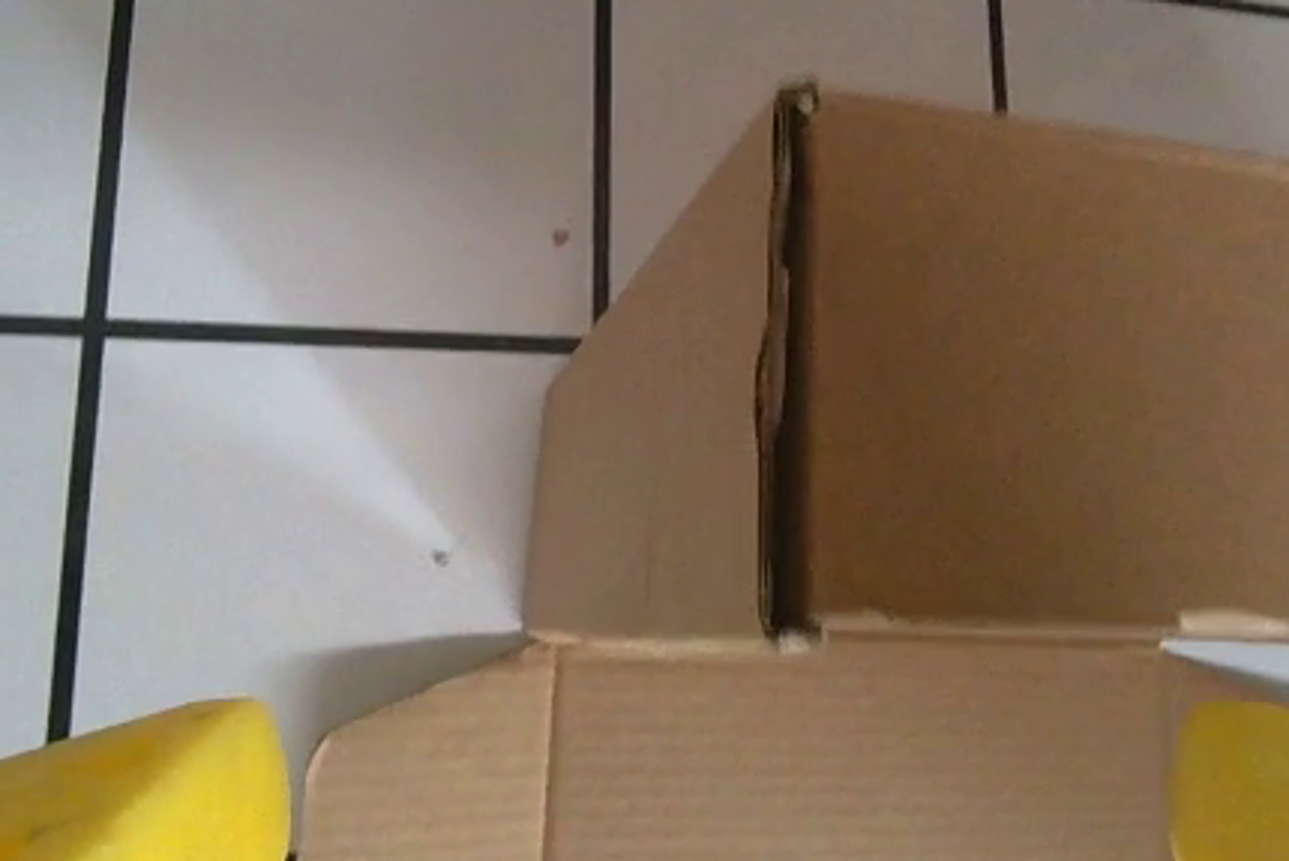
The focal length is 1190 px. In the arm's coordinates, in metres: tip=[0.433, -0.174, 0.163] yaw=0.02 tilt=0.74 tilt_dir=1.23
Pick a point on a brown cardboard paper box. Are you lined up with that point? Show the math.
Brown cardboard paper box: at (963, 409)
Spot straight below the gripper: (488, 659)
Gap right in the picture: about 0.021 m
Gap up in the picture: about 0.029 m
Picture right, in the arm's axes = (cos(yaw), sin(yaw)) = (cos(0.02), sin(0.02)) = (1.000, 0.020)
Picture up, in the arm's axes = (-sin(yaw), cos(yaw)) = (-0.020, 1.000)
Move = gap right * picture right + gap up * picture up = 0.021 * (1.000, 0.020) + 0.029 * (-0.020, 1.000) = (0.020, 0.029) m
Goal = tip + move = (0.433, -0.174) + (0.020, 0.029) = (0.453, -0.145) m
Length of the move = sqrt(0.020^2 + 0.029^2) = 0.035 m
Lined up (within 0.02 m)? 0.035 >= 0.02, so no
